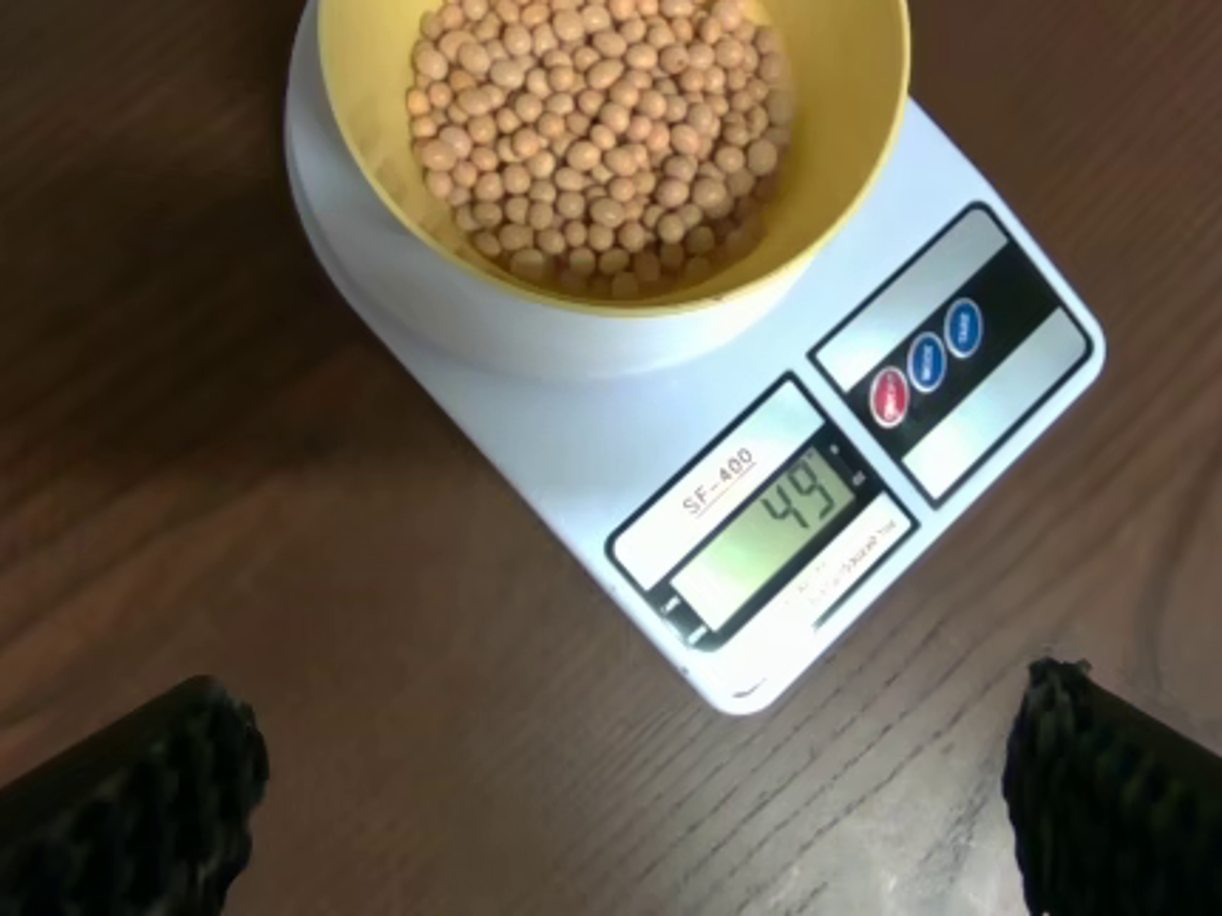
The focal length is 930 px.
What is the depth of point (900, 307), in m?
0.25
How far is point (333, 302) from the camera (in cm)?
25.7
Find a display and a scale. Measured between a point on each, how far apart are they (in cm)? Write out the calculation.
Display: pixel (806, 500), depth ≈ 24.3 cm
Scale: pixel (749, 477), depth ≈ 24.1 cm
Difference across the image ≈ 1.6 cm
Depth difference = 24.3 − 24.1 = 0.2 cm
Distance = √(difference across the image² + depth difference²) = √(1.6² + 0.2²) = 1.6 cm
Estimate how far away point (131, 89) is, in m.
0.26
